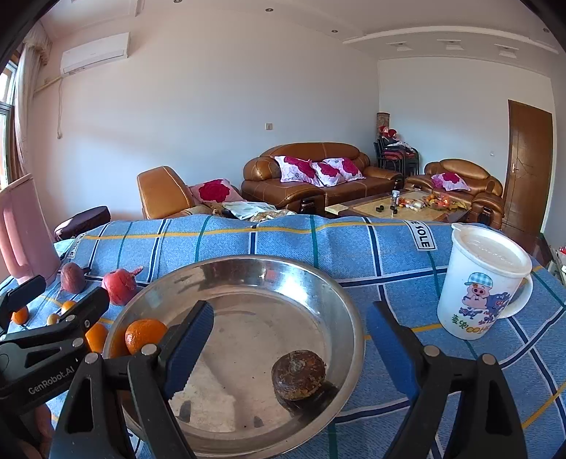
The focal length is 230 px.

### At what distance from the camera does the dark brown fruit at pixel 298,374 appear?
133 mm.

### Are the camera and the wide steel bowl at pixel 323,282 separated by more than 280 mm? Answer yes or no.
No.

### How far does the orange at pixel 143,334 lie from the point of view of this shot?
153 mm.

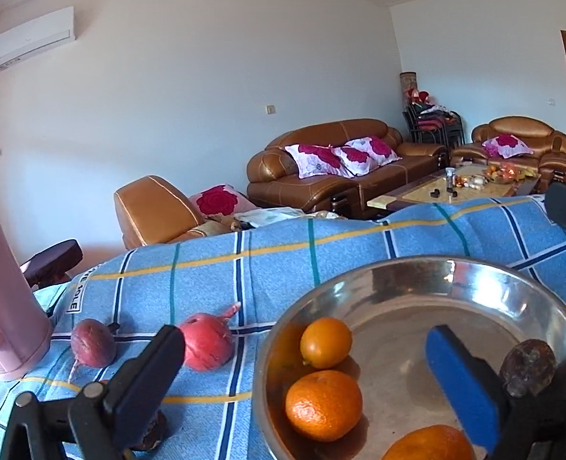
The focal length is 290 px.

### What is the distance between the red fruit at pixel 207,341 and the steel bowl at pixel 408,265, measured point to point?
188 mm.

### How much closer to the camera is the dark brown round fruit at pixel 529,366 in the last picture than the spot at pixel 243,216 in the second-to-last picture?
1243 mm.

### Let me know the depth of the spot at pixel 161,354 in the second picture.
85 mm.

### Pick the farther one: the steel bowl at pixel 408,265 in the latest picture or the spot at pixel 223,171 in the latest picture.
The spot at pixel 223,171 in the latest picture.

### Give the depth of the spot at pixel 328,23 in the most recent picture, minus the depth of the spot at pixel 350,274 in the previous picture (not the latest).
2666 mm.

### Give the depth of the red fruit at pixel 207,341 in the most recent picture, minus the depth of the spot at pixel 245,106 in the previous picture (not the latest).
-2213 mm.

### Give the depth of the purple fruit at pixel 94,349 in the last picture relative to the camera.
223 mm.

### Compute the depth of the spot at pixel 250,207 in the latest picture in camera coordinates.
1918 mm.

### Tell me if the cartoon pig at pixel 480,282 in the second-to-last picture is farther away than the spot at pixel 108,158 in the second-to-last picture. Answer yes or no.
No.

